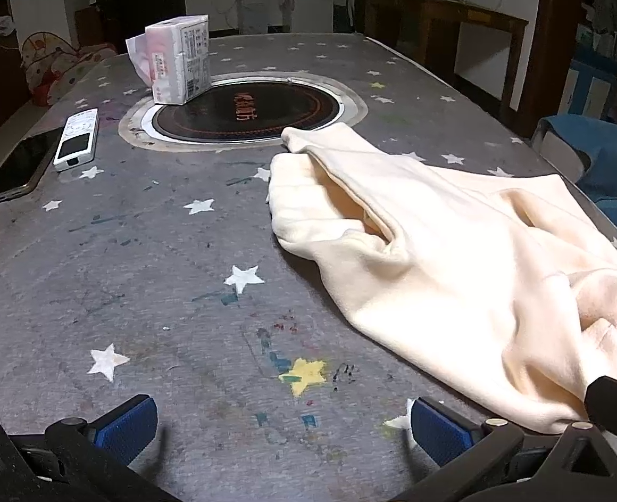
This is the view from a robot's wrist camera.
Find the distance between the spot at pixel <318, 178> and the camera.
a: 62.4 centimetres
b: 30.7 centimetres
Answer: b
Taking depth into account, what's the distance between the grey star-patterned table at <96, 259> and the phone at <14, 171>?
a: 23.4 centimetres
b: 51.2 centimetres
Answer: a
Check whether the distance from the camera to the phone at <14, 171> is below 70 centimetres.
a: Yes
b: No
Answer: a
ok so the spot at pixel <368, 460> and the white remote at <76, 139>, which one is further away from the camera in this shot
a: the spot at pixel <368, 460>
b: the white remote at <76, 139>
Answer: b
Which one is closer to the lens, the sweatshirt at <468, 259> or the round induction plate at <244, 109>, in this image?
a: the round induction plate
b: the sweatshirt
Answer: b
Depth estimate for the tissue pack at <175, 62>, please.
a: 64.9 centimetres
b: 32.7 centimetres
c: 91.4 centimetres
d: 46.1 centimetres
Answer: d
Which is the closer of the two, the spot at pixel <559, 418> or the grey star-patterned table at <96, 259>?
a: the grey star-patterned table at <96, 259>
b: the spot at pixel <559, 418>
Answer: b
